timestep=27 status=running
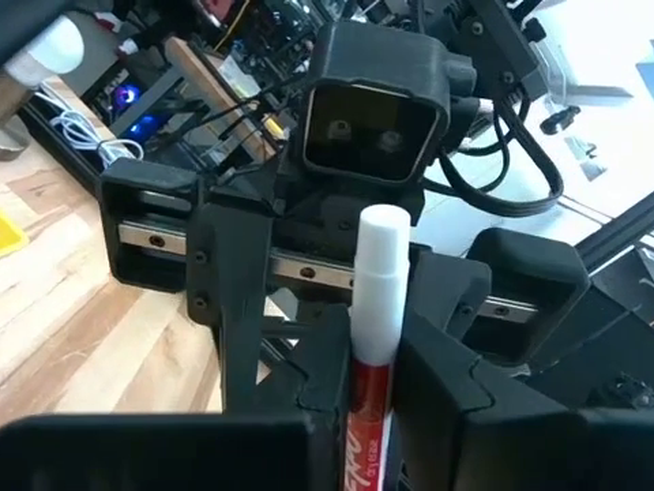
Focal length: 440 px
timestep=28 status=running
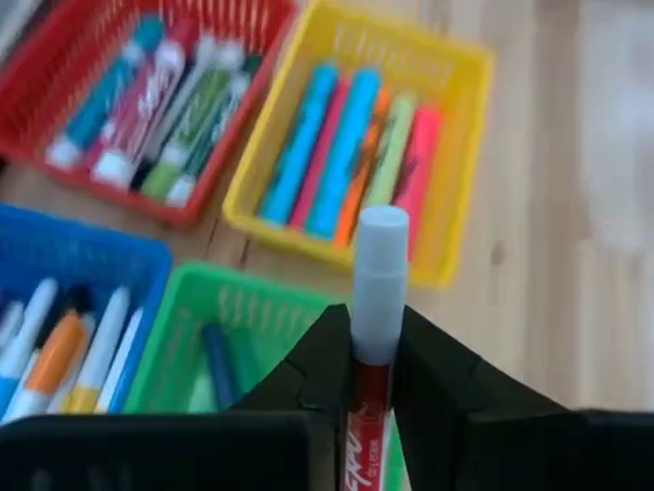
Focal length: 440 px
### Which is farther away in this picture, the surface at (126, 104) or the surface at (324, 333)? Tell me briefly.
The surface at (126, 104) is the farther one.

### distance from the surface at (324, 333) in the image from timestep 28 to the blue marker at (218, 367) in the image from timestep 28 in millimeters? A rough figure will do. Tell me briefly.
roughly 155 mm

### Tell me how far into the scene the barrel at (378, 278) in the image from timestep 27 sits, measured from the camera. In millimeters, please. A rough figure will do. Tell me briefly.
Close to 82 mm.

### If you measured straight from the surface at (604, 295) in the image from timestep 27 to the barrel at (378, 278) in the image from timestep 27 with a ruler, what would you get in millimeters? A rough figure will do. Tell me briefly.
I'd say 3015 mm.

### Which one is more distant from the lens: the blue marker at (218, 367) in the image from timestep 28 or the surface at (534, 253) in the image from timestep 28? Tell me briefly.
The surface at (534, 253) in the image from timestep 28 is the farther one.

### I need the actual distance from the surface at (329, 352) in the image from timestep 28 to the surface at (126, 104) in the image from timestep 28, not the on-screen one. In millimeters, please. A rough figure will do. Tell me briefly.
approx 234 mm

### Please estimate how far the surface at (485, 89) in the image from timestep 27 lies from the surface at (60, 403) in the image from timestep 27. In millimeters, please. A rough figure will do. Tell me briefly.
370 mm or so.

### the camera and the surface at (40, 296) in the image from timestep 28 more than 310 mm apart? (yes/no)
No

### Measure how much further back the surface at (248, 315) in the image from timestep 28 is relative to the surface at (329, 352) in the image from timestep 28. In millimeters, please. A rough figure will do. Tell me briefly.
150 mm more distance.

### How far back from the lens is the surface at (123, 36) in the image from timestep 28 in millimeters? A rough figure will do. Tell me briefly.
Its depth is about 277 mm.

